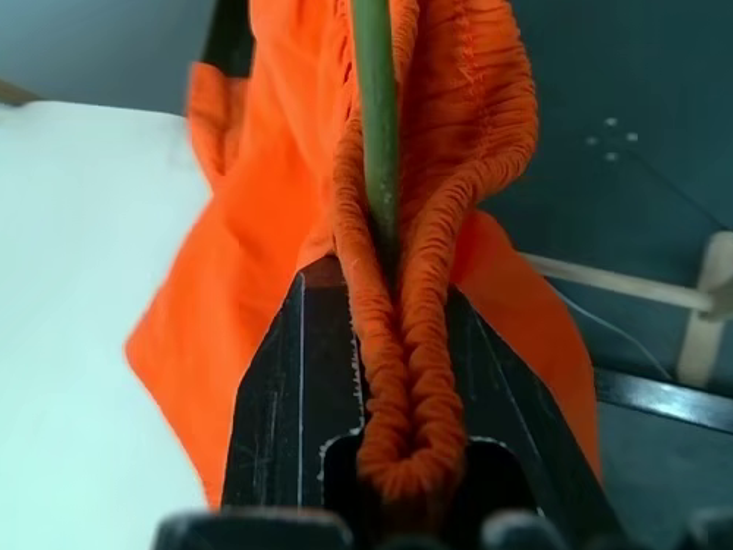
- closest to lens, the point at x=35, y=442 or the gathered waistband @ x=449, y=144: the gathered waistband @ x=449, y=144
- the point at x=461, y=96 vs the point at x=255, y=429 nearer: the point at x=255, y=429
- farther from viewpoint the point at x=233, y=436 vs the point at x=437, y=35: the point at x=437, y=35
- the point at x=722, y=387 depth from viewpoint: 36 inches
